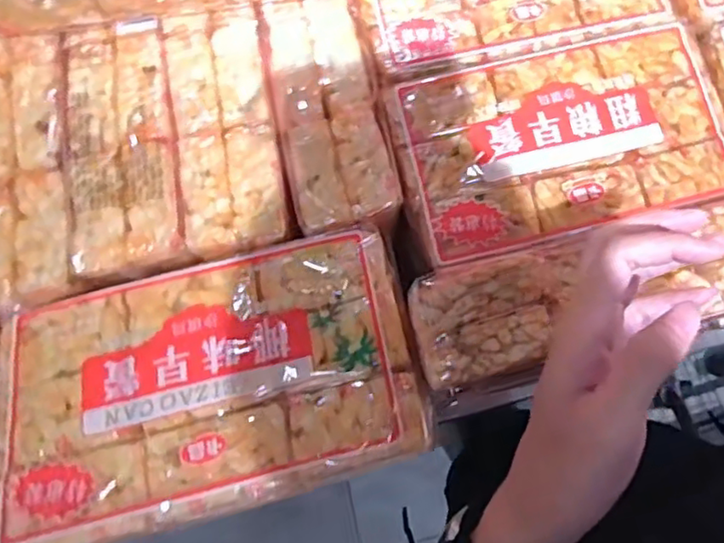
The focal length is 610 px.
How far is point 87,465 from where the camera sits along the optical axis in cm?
37.3

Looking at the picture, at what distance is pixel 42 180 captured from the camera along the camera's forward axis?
409mm

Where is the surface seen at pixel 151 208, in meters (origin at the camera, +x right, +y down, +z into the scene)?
(-0.127, -0.042, 0.397)

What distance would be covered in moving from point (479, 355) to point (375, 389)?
63 mm

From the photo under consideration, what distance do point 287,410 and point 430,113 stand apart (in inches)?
8.20

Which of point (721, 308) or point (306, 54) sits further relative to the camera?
point (306, 54)

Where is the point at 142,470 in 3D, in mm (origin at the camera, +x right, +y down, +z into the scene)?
(-116, 105, 371)

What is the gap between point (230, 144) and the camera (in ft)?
1.335

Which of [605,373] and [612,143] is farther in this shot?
[612,143]

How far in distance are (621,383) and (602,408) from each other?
0.013m

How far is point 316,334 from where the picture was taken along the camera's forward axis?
15.00 inches

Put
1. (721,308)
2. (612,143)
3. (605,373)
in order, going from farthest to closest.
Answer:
(612,143)
(721,308)
(605,373)

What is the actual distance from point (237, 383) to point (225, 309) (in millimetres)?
46

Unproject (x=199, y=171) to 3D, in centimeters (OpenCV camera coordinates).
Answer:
(-10.1, -6.6, 40.2)

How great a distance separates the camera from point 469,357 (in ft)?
1.151

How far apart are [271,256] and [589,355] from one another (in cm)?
21.2

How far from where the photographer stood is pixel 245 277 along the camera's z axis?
0.396m

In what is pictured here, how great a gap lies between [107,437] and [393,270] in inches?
7.21

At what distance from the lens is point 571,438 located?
260 millimetres

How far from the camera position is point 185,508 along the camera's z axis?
1.177ft

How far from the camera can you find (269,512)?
163.2 centimetres

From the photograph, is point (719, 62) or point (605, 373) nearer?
point (605, 373)

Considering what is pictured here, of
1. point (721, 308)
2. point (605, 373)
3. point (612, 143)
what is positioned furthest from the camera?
point (612, 143)
